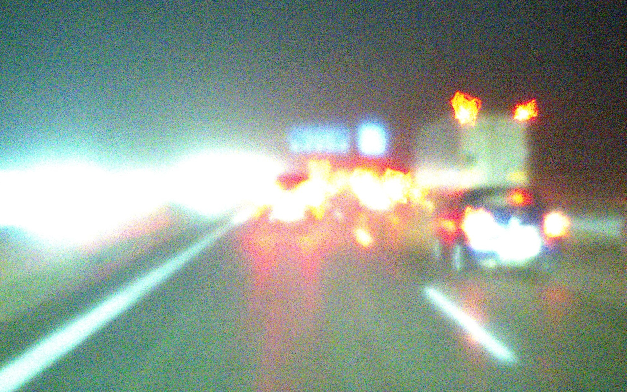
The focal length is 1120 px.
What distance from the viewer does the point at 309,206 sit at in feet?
96.7

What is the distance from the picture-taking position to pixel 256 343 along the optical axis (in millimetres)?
10481

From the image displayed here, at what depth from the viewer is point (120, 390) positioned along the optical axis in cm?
794

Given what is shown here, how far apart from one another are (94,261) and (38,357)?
749 centimetres

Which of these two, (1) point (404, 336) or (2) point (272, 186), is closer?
(1) point (404, 336)

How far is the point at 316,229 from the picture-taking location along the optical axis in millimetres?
29456

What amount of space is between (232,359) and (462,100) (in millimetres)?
32679

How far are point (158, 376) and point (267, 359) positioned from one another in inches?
45.4

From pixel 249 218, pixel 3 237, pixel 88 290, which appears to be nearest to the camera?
pixel 3 237

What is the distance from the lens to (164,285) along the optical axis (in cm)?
1623

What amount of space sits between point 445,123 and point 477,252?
25448 mm

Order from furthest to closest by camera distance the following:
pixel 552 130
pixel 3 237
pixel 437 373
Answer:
pixel 552 130
pixel 3 237
pixel 437 373

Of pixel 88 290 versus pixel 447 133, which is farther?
pixel 447 133

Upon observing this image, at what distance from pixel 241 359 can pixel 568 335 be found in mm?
3342

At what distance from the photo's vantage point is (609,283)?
51.6 ft

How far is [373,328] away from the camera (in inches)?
459

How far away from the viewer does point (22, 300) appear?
1244 centimetres

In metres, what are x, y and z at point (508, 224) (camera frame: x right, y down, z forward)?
(2.80, 0.45, 15.85)

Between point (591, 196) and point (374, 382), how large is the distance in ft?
26.2

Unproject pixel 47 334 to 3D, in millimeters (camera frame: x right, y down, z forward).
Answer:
(-2668, 1425, 11304)

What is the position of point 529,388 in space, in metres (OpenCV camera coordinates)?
(1.63, 1.45, 8.34)

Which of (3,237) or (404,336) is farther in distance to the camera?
(3,237)

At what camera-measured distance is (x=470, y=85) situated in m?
41.0
